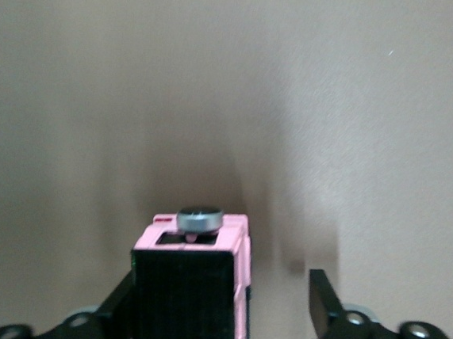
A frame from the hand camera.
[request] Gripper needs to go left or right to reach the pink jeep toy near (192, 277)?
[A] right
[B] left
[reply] [B] left
